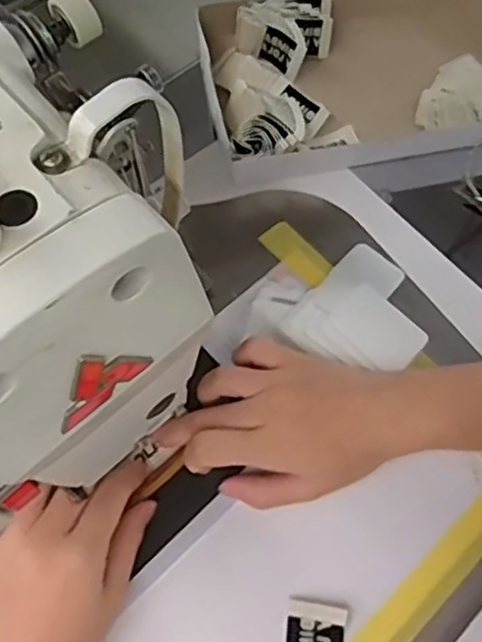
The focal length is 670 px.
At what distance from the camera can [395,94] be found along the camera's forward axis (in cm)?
52.9

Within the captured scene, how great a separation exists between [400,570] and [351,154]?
0.293 metres

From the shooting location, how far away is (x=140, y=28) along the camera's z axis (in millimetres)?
576

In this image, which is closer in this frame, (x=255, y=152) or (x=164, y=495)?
(x=164, y=495)

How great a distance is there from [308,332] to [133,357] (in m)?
0.218

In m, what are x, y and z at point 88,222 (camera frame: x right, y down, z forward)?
(-0.045, -0.030, 0.203)

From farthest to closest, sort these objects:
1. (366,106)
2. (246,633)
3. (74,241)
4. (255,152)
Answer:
(366,106)
(255,152)
(246,633)
(74,241)

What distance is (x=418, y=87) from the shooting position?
527 mm

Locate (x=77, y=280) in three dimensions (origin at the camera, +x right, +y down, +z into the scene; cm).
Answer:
(-4.6, -1.2, 19.8)

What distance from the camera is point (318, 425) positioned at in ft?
1.302

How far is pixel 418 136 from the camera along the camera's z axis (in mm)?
505

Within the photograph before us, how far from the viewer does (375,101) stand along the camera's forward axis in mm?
532

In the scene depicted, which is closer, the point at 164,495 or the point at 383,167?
the point at 164,495

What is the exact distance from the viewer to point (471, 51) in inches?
21.11

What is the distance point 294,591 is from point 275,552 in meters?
0.024

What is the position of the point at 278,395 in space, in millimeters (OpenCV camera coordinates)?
(23, 42, 400)

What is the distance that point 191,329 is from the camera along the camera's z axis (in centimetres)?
26.3

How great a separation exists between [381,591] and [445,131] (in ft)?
1.078

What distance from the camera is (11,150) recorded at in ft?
0.688

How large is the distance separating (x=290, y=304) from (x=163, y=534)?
0.533ft

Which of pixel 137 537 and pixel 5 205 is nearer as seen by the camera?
pixel 5 205

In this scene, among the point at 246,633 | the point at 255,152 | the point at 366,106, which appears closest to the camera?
the point at 246,633

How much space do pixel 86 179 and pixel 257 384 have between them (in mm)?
219
